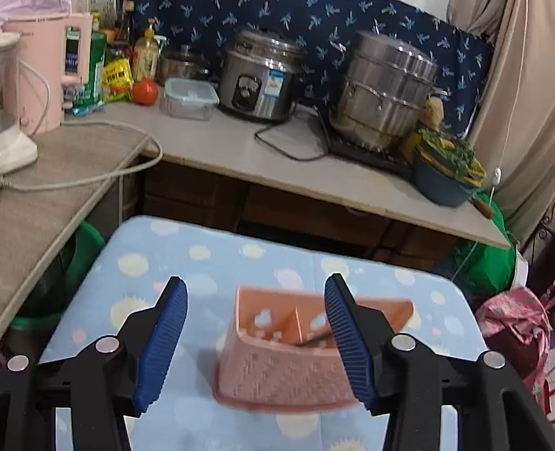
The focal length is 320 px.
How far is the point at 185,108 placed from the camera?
786 millimetres

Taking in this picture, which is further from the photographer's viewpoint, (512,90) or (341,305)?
(512,90)

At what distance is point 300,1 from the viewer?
91.8 centimetres

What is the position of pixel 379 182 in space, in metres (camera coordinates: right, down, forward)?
(0.281, -0.114, 0.850)

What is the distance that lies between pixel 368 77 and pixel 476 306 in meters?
0.883

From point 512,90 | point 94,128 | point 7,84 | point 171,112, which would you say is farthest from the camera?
point 512,90

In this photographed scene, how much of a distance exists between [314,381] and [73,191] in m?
0.421

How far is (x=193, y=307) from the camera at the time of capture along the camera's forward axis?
1.362 ft

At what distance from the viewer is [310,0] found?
913 mm

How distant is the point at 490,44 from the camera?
0.939m

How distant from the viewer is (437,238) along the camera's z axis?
3.057 ft

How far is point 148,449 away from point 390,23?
1.302 m

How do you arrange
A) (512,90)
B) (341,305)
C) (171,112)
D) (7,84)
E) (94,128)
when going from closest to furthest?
(341,305) → (7,84) → (94,128) → (171,112) → (512,90)

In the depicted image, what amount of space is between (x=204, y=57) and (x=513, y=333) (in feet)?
5.124

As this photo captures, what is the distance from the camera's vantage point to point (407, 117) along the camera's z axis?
0.829 meters

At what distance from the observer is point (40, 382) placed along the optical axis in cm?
6.1

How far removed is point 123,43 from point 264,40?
0.444 metres

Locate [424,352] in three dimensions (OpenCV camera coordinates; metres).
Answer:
(0.040, 0.034, 0.075)

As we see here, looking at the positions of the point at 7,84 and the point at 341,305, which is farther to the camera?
the point at 7,84

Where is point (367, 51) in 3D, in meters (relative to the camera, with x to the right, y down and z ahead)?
(0.250, -0.459, 0.751)

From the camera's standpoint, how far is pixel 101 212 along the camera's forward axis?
690 millimetres

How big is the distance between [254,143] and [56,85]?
50.1cm

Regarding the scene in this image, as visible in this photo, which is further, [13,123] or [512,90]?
[512,90]
